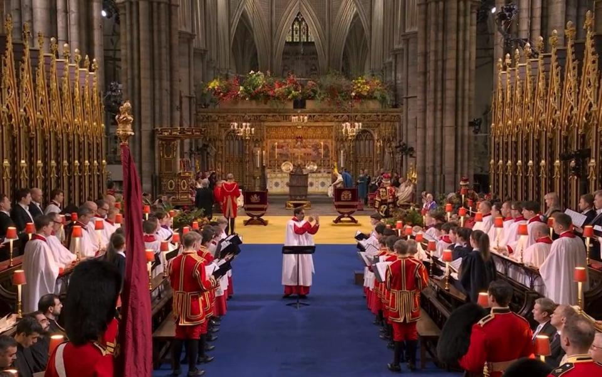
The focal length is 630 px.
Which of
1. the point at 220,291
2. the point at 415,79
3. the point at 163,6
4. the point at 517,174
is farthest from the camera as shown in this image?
the point at 415,79

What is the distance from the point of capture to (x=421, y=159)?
966 inches

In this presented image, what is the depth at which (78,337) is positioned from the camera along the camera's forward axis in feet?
11.6

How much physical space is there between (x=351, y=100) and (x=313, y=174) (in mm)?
4399

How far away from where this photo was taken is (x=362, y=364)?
8.59 metres

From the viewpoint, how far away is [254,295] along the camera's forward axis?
494 inches

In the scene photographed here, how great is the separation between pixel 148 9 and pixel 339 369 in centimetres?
1863

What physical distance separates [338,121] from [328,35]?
2137 centimetres

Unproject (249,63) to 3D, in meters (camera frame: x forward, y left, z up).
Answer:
(54.84, 4.45, 10.85)

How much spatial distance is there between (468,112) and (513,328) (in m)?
19.8

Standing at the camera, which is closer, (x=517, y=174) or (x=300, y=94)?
(x=517, y=174)

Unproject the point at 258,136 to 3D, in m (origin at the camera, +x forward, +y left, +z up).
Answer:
(32.69, 2.23, 2.69)

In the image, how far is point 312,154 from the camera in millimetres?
33438

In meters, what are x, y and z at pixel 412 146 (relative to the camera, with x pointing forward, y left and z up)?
(29.58, -5.23, 1.96)

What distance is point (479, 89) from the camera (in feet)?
118

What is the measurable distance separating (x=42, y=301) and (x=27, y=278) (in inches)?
87.5

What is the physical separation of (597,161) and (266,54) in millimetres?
41720

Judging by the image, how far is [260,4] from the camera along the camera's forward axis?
50531 millimetres

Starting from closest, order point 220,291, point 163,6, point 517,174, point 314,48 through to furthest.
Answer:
point 220,291 < point 517,174 < point 163,6 < point 314,48

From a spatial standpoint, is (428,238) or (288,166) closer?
(428,238)

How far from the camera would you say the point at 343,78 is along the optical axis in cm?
3284

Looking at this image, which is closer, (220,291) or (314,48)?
(220,291)

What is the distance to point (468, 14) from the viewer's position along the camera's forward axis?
2375 cm
